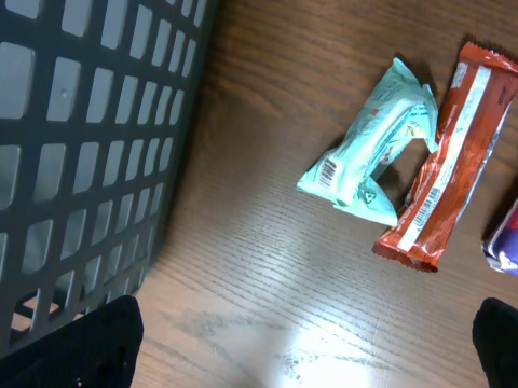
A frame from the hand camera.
**Question:** How far must the end effector travel sideways and vertically to aim directly at the green packet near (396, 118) in centimetres? Format: JSON Count right and up as positive.
**Answer:** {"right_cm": 6.3, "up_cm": 1.4}

**Question:** Compute the distance along the gripper's forward axis from the finger tips to the barcode near (329, 166). Measure in centimetres. Format: JSON
**Answer:** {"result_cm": 17.1}

**Question:** Can you confirm the barcode near (329, 166) lies to the right of the end effector? Format: JSON
**Answer:** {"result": true}

